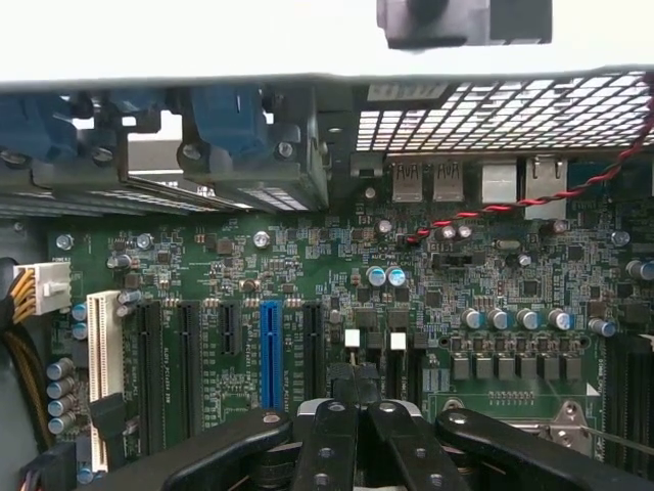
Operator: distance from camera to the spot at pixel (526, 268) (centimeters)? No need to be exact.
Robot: About 19 cm.
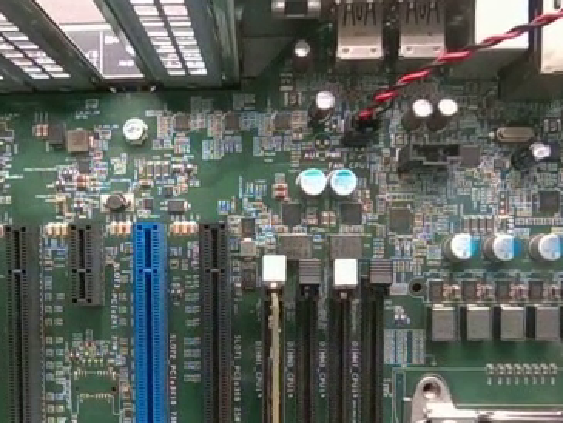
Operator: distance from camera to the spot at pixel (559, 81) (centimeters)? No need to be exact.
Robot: About 18 cm.
